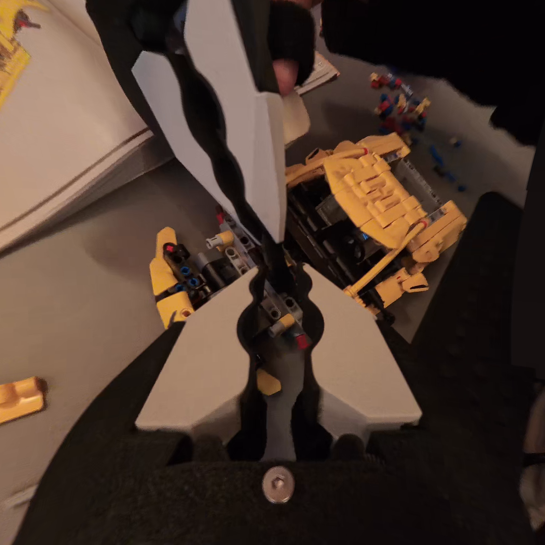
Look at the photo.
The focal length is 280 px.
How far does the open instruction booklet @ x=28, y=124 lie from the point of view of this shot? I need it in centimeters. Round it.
The estimated depth of the open instruction booklet @ x=28, y=124 from the camera is 17 cm.

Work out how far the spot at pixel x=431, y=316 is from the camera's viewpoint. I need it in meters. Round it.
From the lens, the spot at pixel x=431, y=316 is about 0.23 m away.

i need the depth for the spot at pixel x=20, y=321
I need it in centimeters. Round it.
Seen from the camera, the spot at pixel x=20, y=321 lies at a depth of 14 cm.

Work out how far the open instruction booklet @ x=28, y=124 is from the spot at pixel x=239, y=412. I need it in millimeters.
Measured point to point, the open instruction booklet @ x=28, y=124 and the spot at pixel x=239, y=412 are 204 mm apart.

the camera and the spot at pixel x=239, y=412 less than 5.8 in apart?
Yes.

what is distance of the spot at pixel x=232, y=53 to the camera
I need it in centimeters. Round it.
The spot at pixel x=232, y=53 is at a depth of 11 cm.

